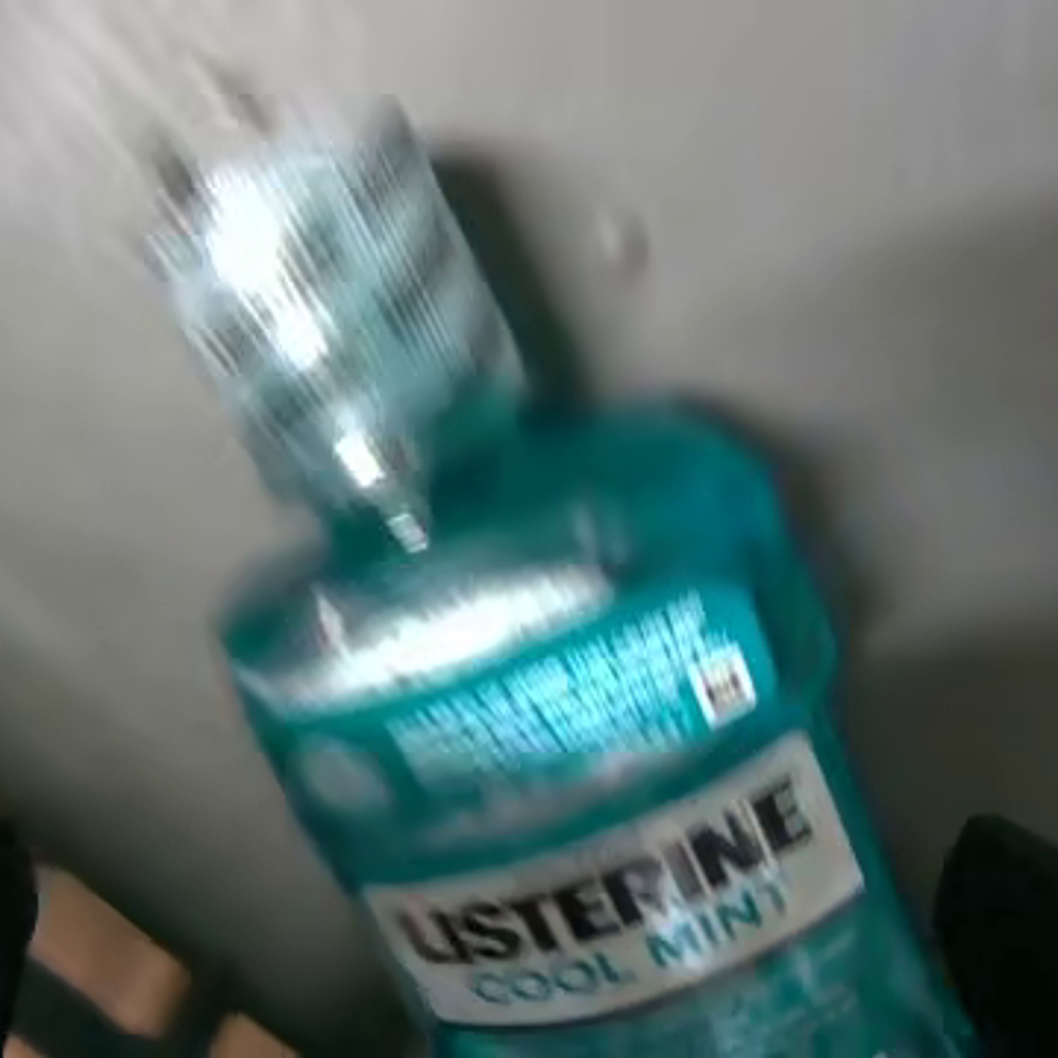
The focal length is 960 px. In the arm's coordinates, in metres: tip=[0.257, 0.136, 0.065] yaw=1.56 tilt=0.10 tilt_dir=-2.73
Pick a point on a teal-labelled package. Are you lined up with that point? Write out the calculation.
Teal-labelled package: at (536, 659)
Going straight down, the gripper lands at: (478, 768)
Gap right in the image ≈ 0.007 m
Gap up in the image ≈ 0.013 m
Image right, in the arm's axes = (cos(yaw), sin(yaw)) = (cos(1.56), sin(1.56)) = (0.011, 1.000)
Image up, in the arm's axes = (-sin(yaw), cos(yaw)) = (-1.000, 0.011)
Move = gap right × image right + gap up × image up = 0.007 × (0.011, 1.000) + 0.013 × (-1.000, 0.011) = (-0.013, 0.007) m
Target = tip + move = (0.257, 0.136) + (-0.013, 0.007) = (0.244, 0.143) m
Distance to move = √((-0.013)² + 0.007²) = 0.015 m
Lined up (within 0.02 m)? 0.015 < 0.02, so yes
